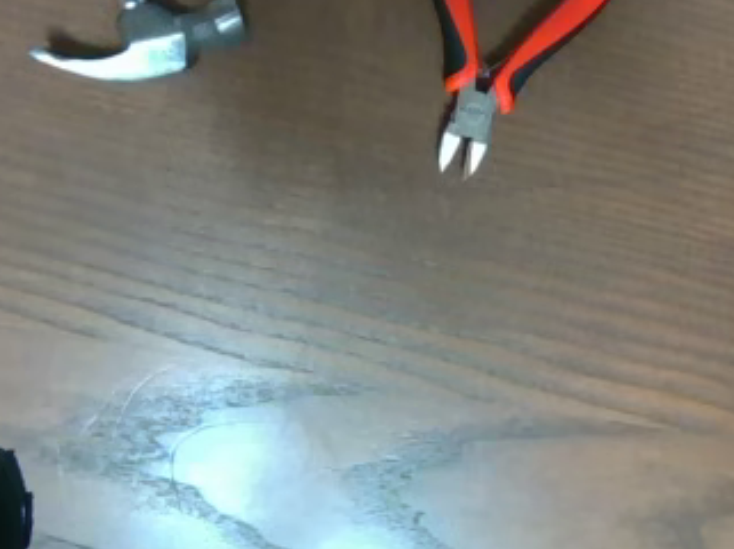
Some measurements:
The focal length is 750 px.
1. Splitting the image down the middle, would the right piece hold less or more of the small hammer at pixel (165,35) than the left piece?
Less.
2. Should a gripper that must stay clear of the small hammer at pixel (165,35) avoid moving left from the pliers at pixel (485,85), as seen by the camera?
Yes.
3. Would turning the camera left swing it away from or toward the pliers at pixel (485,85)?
Away from.
